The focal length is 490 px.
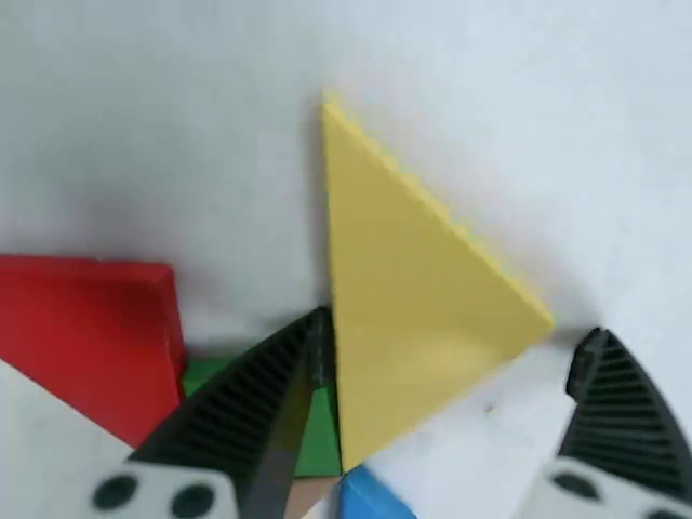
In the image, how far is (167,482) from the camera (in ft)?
0.24

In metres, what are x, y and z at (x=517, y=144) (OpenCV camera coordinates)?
(0.037, -0.022, 0.102)

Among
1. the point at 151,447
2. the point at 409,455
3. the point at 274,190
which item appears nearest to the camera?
the point at 151,447

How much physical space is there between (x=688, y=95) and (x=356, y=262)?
74mm

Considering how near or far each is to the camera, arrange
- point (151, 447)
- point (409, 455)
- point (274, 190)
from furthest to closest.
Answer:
1. point (409, 455)
2. point (274, 190)
3. point (151, 447)

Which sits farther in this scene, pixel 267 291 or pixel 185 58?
pixel 267 291

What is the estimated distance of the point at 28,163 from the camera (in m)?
0.11

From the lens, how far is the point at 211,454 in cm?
8.5

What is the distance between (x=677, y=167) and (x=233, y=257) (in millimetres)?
98

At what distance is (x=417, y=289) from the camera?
0.12m

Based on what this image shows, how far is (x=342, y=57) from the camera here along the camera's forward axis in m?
0.10

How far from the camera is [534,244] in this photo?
11.1cm

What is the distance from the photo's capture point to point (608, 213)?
0.11 m

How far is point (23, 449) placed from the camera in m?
0.15

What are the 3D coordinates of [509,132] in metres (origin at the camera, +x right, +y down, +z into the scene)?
(0.035, -0.024, 0.101)

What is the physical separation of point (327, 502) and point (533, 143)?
0.404 ft

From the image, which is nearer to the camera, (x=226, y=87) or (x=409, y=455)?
(x=226, y=87)

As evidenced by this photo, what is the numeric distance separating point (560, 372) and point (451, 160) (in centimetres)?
6.5

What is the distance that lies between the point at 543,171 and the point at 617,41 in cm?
2.7

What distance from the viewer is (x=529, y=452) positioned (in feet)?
0.46

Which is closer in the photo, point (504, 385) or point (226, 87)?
point (226, 87)

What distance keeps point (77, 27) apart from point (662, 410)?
13.4 centimetres

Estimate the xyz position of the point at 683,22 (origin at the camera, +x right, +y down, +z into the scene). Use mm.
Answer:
(63, -42, 89)
